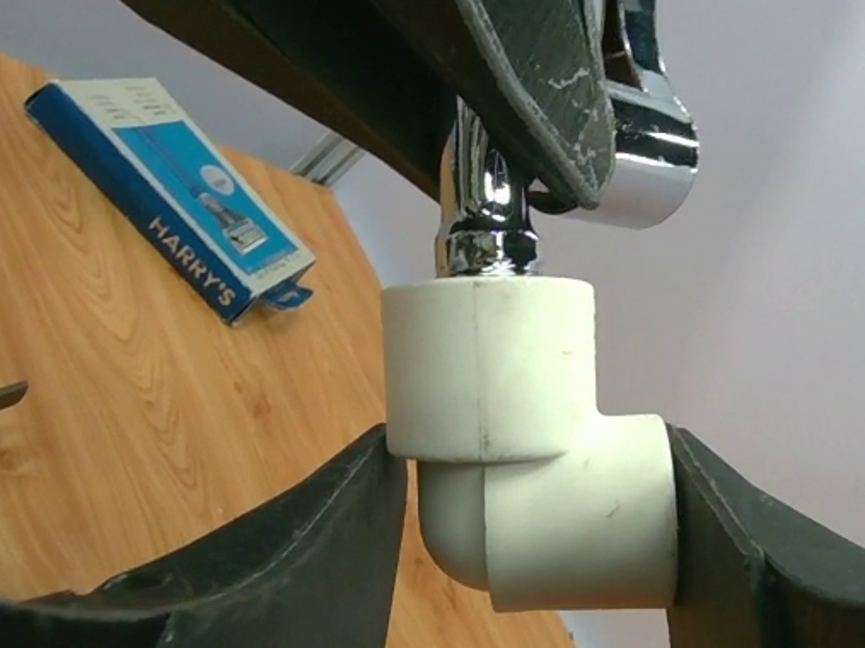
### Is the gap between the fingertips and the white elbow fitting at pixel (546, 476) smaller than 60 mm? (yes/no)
yes

